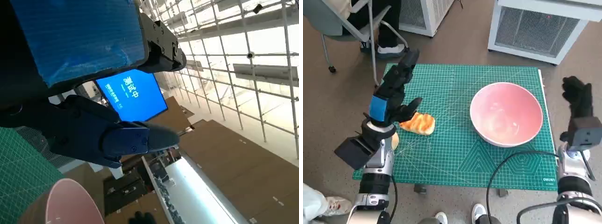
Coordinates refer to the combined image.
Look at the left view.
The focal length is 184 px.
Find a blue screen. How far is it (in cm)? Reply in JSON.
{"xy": [132, 95], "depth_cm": 125.0}
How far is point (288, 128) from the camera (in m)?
2.73
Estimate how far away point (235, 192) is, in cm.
201.7
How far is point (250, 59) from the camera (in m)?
2.78
